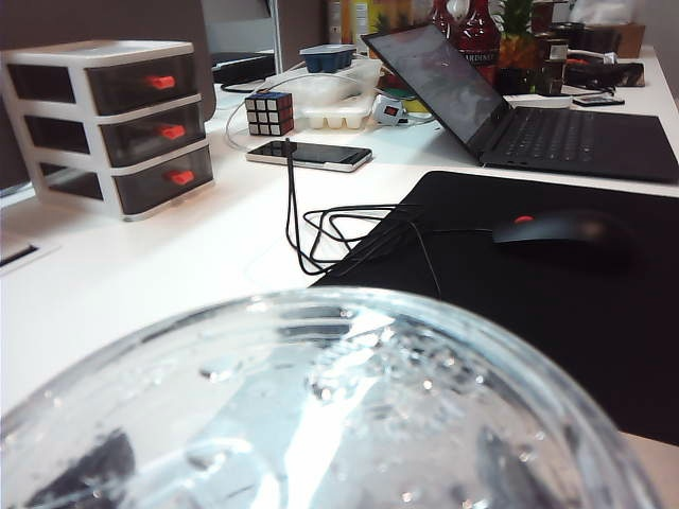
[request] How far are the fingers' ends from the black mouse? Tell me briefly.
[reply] Something like 339 millimeters.
